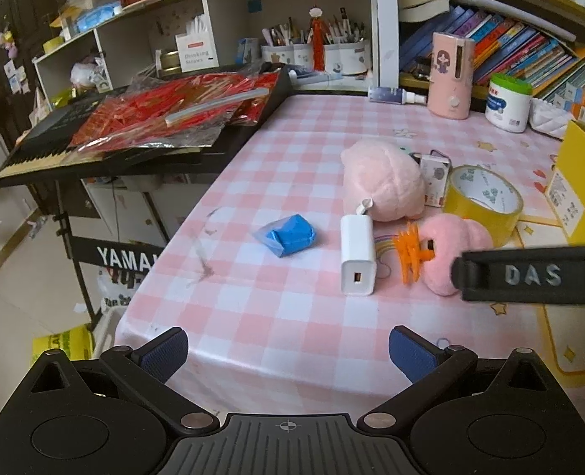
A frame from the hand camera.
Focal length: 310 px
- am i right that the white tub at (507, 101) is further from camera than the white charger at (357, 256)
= Yes
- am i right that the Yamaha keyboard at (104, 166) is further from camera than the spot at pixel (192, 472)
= Yes
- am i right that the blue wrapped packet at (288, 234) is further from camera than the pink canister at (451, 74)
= No
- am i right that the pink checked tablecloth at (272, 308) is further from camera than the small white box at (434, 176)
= No
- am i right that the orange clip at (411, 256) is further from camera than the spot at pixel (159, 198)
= No
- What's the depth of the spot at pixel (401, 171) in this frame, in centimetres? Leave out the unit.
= 25.5
